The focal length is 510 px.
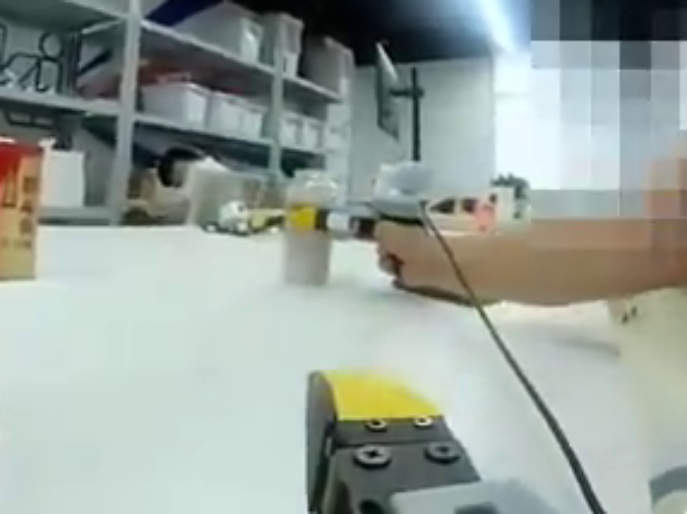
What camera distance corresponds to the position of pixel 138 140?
128.28 inches

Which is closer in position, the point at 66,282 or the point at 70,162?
the point at 66,282

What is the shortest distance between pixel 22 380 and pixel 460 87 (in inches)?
226.89

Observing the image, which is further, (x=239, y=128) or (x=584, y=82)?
(x=584, y=82)

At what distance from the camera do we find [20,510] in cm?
15.8

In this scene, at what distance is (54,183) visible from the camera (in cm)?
226.7

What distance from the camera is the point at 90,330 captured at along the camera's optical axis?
1.329ft

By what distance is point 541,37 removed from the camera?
4.985 m

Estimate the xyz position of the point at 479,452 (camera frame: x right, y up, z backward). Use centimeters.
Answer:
(8.5, -11.3, -27.2)

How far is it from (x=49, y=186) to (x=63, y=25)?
42.98 inches

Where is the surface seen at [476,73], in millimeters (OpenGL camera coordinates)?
(1607, 1927, -5355)

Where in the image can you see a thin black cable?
[541, 407]

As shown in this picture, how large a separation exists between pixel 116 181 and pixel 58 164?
0.333 m

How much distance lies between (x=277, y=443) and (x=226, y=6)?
14.809 ft

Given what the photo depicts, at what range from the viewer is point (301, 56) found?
477.6cm

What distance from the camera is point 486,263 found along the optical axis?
0.576 meters

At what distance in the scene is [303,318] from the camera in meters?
0.555
